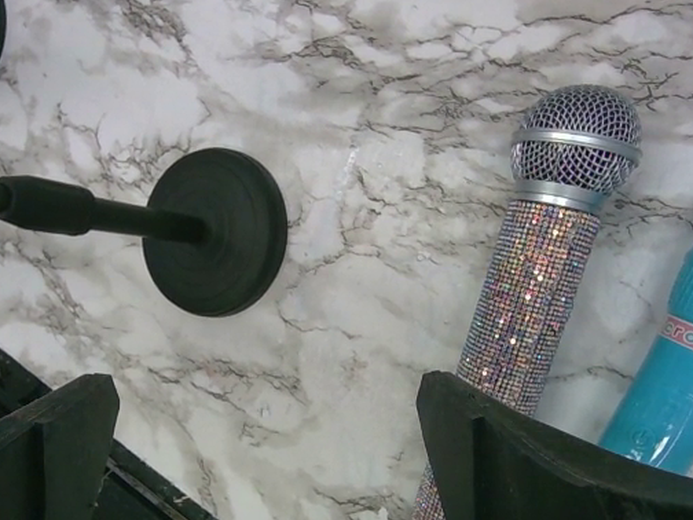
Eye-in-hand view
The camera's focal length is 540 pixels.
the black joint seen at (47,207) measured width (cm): 2.2
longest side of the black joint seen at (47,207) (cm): 3.8
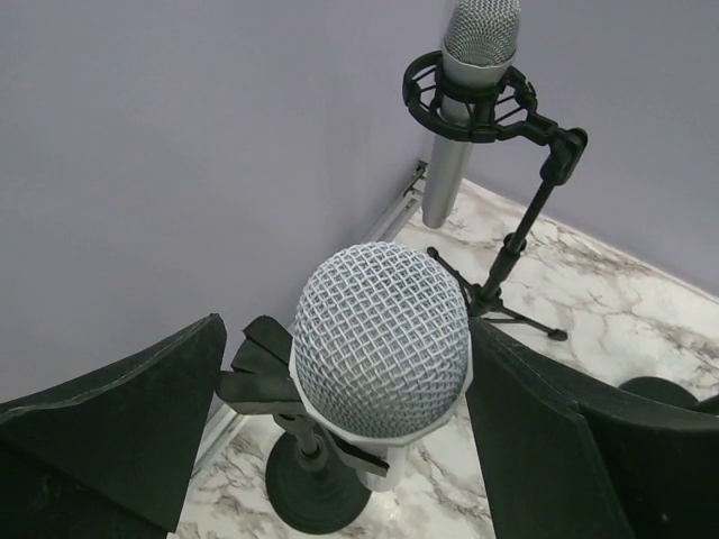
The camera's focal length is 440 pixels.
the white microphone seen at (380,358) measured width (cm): 5.3
